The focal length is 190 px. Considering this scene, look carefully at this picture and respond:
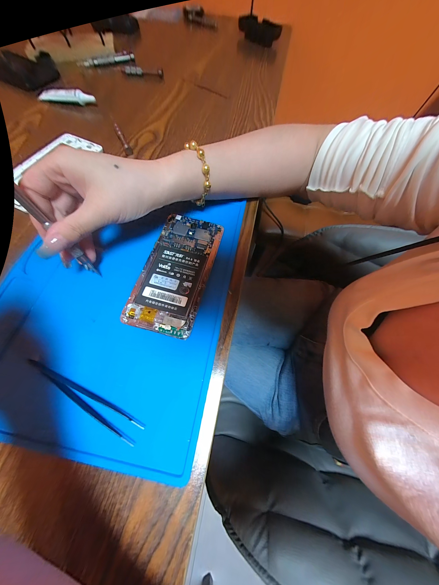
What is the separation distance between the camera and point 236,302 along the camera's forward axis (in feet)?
0.650

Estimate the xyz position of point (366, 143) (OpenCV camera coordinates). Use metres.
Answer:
(0.157, -0.161, 0.200)

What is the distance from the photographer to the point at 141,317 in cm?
18.2

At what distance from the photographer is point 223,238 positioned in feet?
0.732

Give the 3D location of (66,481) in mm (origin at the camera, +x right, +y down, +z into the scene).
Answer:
(-113, 140, 139)

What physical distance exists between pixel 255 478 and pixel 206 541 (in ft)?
2.272

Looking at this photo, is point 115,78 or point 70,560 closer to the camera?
point 70,560

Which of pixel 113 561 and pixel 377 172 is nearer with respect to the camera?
pixel 113 561

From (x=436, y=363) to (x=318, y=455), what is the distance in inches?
16.31

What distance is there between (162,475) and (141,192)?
0.228 m

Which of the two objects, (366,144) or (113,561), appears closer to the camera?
(113,561)

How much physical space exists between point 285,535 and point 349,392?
10.78 inches

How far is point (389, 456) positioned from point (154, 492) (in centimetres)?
18.2

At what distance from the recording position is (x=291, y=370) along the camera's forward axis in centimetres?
35.9

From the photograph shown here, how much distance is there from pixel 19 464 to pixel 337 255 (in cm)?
62.1

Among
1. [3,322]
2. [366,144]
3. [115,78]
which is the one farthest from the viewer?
[115,78]

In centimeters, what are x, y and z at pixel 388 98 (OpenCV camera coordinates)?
(35.1, -40.4, 38.6)

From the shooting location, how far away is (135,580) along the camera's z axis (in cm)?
12.3

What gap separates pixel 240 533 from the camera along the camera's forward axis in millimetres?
284

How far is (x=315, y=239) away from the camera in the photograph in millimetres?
531

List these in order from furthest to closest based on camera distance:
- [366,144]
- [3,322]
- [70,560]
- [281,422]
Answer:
[281,422], [366,144], [3,322], [70,560]

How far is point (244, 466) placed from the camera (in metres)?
0.358

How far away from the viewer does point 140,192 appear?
163 millimetres
